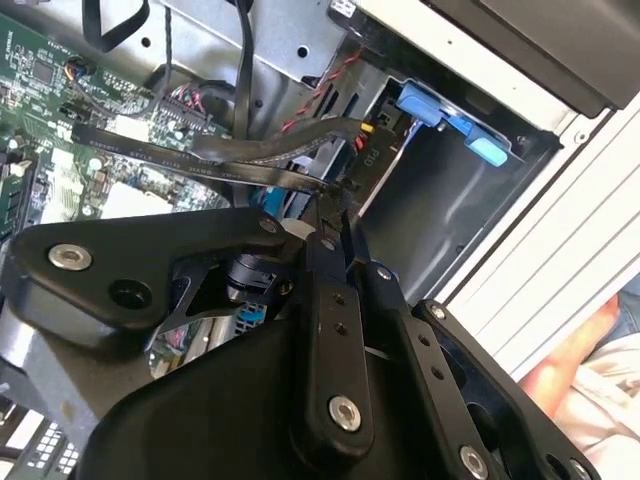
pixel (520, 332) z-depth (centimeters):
42
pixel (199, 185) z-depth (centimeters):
30
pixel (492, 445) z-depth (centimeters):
9
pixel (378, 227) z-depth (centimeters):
26
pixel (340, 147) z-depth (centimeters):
16
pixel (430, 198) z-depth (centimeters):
22
